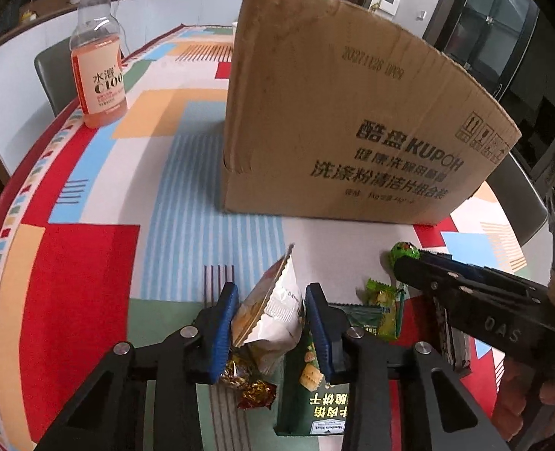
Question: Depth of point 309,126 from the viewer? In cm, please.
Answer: 10.9 cm

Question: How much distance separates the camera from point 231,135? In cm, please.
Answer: 11.1 cm

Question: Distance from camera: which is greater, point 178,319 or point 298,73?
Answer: Point 178,319

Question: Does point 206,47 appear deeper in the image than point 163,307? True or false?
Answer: True

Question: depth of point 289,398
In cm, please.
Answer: 10.4 cm

